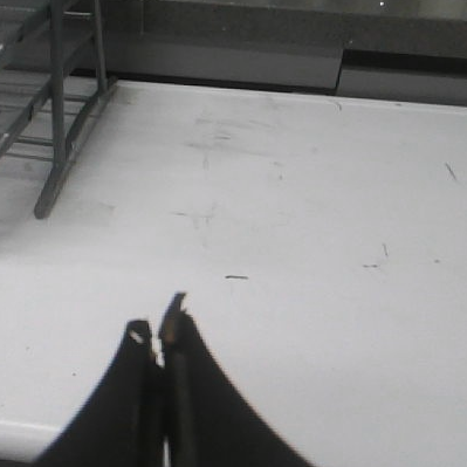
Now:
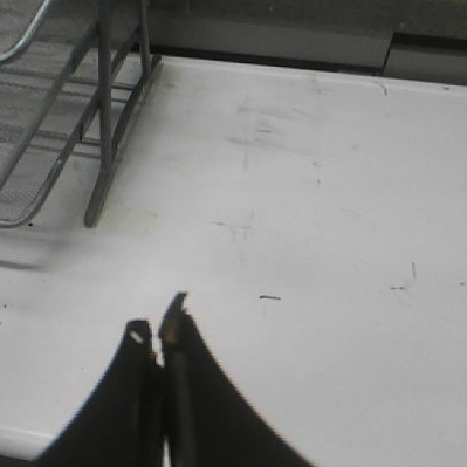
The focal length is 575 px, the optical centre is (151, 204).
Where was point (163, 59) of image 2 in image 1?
[119, 82]
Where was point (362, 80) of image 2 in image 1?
[316, 99]
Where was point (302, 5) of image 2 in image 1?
[254, 23]
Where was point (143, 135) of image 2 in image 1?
[99, 142]
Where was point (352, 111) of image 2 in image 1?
[310, 122]
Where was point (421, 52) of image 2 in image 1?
[371, 69]
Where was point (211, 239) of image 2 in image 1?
[171, 227]
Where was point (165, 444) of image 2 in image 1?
on the gripper
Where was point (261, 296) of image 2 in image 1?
[227, 276]
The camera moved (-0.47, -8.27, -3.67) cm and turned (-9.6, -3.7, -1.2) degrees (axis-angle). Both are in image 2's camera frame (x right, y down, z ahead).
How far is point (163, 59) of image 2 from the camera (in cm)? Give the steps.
Same point in image 1: (119, 82)
Lens distortion: small
With the camera's turn undone = (119, 82) rotated by (9.6, 3.7, 1.2) degrees = (159, -23)
Disparity in y = -23 - 59 = -82 px
Pixels from centre = -23 - 204 = -227 px
Depth = (focal length * move down - pixels from centre * move ahead) / disparity = (575 * (-8.27) - (-227) * (-3.67)) / (-82) = (-4755.25 - 833.09) / (-82) = -5588.34 / (-82) = 68.2 cm
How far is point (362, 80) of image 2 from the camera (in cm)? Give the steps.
Same point in image 1: (316, 99)
Lens distortion: small
With the camera's turn undone = (316, 99) rotated by (9.6, 3.7, 1.2) degrees = (369, -4)
Disparity in y = -4 - 80 = -84 px
Pixels from centre = -4 - 204 = -208 px
Depth = (focal length * move down - pixels from centre * move ahead) / disparity = (575 * (-8.27) - (-208) * (-3.67)) / (-84) = (-4755.25 - 763.36) / (-84) = -5518.61 / (-84) = 65.7 cm
